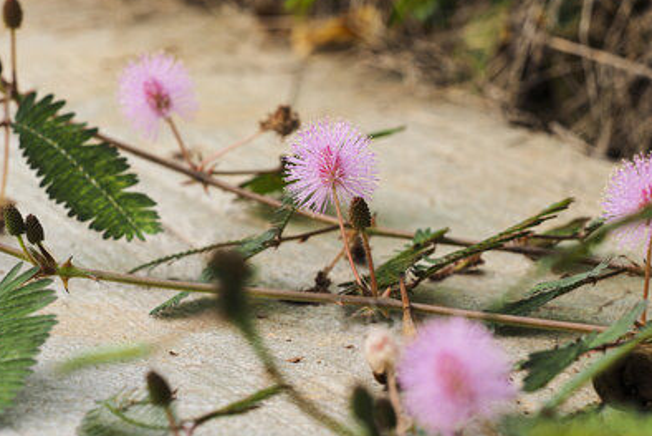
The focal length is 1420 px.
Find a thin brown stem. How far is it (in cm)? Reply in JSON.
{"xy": [346, 242], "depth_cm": 26.8}
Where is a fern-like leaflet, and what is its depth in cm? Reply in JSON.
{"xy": [81, 171], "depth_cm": 29.9}
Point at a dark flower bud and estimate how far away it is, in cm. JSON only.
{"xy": [230, 284], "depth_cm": 20.1}
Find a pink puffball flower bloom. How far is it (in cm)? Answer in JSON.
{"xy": [454, 377], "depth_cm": 21.5}
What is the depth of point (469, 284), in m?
0.305
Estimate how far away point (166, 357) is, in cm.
26.7
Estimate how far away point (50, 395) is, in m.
0.250
